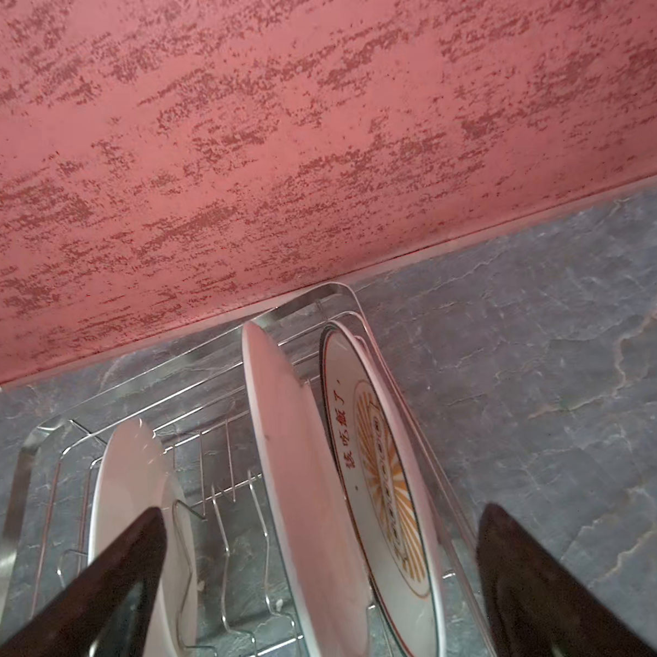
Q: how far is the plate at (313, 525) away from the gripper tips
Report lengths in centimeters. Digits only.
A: 5.0
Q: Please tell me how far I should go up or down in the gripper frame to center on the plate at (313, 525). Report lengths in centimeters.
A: 4.0 down
